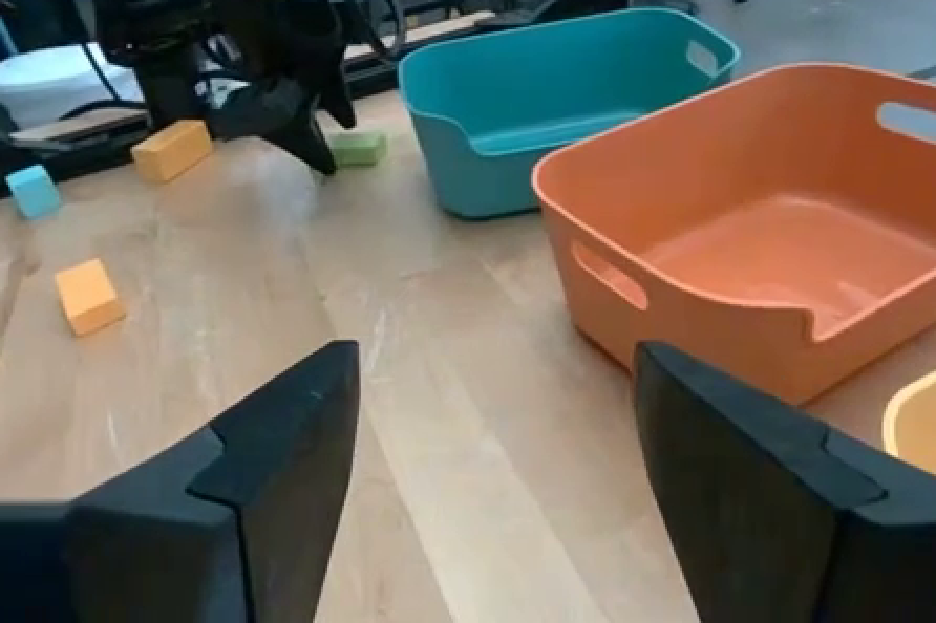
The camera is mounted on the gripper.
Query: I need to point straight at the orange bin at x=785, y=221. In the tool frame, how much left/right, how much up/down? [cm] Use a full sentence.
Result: The in-plane displacement from the gripper axis to the orange bin at x=785, y=221 amounts to 18.9 centimeters right and 6.4 centimeters down.
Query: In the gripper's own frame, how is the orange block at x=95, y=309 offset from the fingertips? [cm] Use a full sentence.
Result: The TCP reaches the orange block at x=95, y=309 after a tool-frame translation of 20.9 centimeters left, 11.7 centimeters down and 26.5 centimeters forward.
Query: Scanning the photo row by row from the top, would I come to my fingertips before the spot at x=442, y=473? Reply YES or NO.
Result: YES.
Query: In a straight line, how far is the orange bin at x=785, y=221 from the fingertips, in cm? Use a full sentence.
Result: The distance from the fingertips to the orange bin at x=785, y=221 is 33.6 centimeters.
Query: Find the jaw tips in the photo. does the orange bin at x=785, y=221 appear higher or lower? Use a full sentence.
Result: In the photo, the orange bin at x=785, y=221 appears higher than the jaw tips.
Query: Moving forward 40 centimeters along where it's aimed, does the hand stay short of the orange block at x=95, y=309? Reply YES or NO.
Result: NO.
